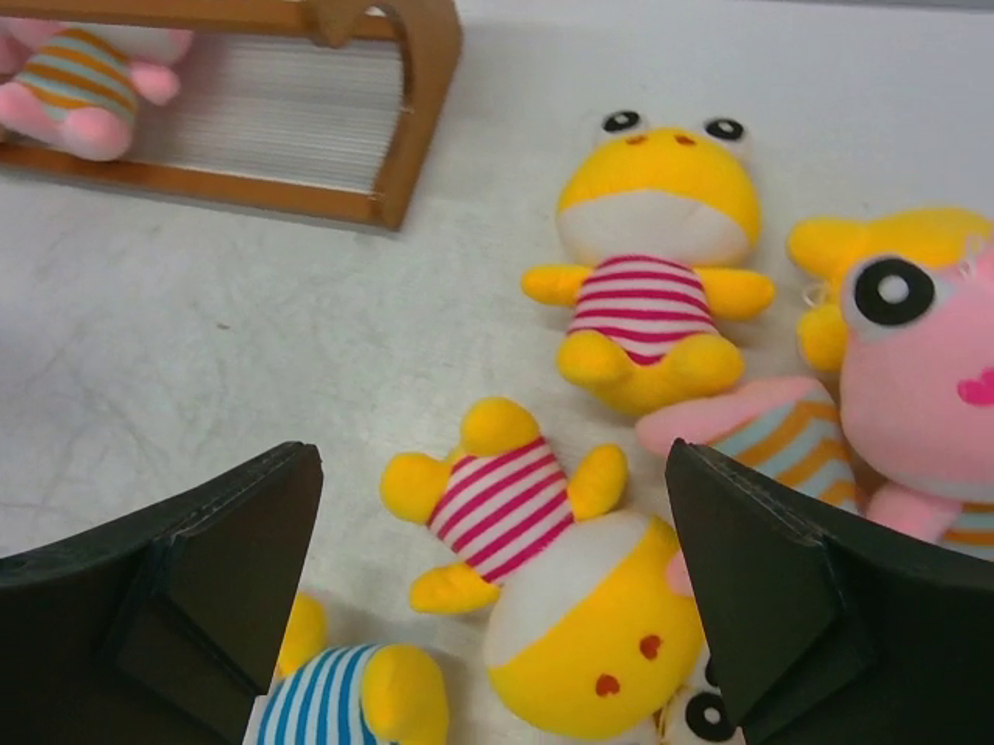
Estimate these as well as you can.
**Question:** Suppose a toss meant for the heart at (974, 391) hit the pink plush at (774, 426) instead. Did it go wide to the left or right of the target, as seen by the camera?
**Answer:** left

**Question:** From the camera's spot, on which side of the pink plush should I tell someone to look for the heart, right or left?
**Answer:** right

